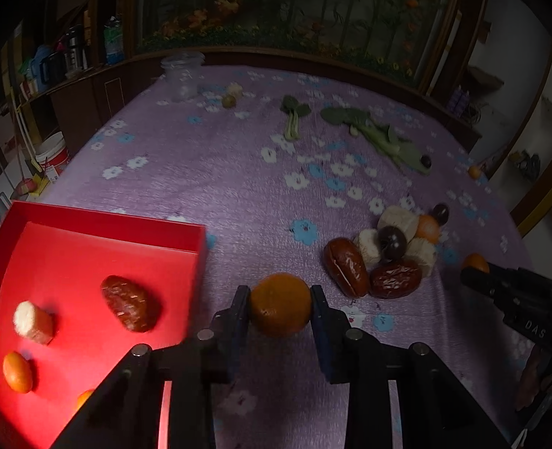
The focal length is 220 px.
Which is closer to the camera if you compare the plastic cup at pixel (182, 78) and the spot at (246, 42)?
the plastic cup at pixel (182, 78)

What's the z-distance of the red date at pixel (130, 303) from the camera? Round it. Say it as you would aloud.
eleven centimetres

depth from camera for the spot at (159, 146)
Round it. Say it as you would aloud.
twenty-four centimetres

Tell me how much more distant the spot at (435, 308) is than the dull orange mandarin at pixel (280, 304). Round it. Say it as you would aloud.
six centimetres

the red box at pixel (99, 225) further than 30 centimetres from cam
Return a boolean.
false

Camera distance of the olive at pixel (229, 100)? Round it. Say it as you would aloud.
thirty-one centimetres

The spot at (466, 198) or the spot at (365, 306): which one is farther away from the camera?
the spot at (466, 198)

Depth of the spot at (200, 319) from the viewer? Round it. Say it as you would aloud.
thirteen centimetres

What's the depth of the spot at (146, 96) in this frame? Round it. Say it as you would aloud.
thirty-three centimetres

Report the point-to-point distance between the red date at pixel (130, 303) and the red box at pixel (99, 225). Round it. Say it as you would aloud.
eight centimetres

